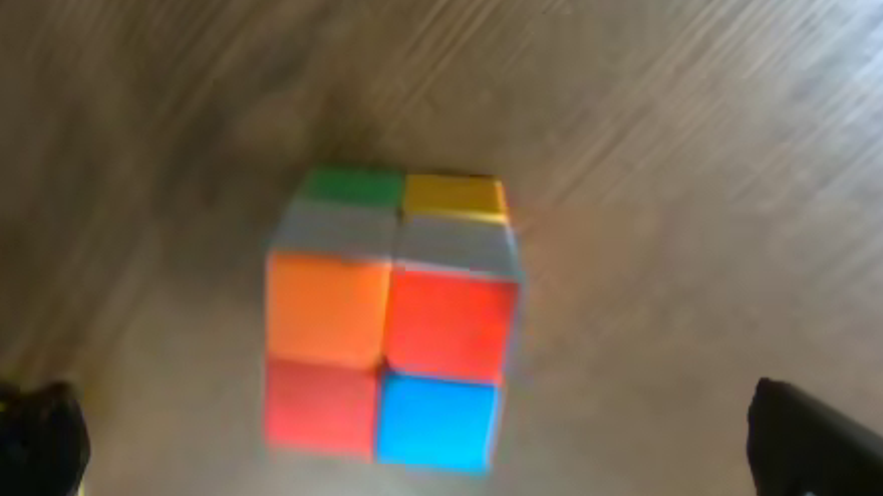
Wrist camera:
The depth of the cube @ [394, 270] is 12.3 cm.
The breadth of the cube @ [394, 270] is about 4.8 cm.
